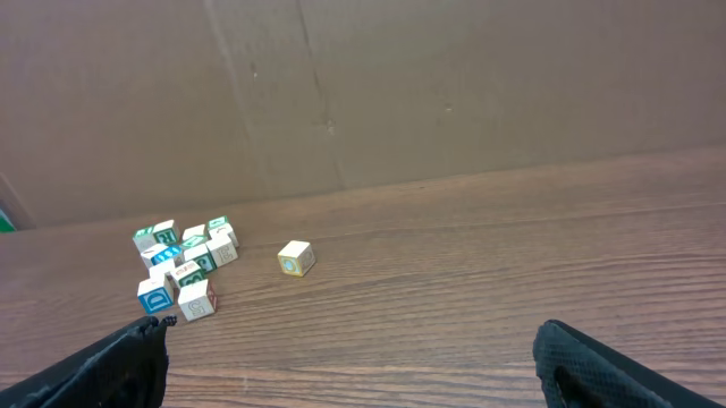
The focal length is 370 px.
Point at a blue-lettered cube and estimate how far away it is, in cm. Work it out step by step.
Position in the image: (154, 288)
Edge pixels: (150, 278), (161, 310)
Apparent size = sqrt((161 - 150)^2 + (310 - 278)^2) = 34 px
Real size ≈ 4.1 cm
Distance = focal length * real size / apparent size = 370 * 4.1 / 34 = 44.6 cm
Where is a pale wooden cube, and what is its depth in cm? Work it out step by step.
Position in the image: (296, 256)
Edge pixels: (278, 258), (314, 258)
Apparent size = 314 - 278 = 36 px
Real size ≈ 4.4 cm
Distance = focal length * real size / apparent size = 370 * 4.4 / 36 = 45.2 cm
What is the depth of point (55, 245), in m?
0.700
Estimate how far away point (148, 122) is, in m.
0.664
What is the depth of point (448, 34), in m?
0.517
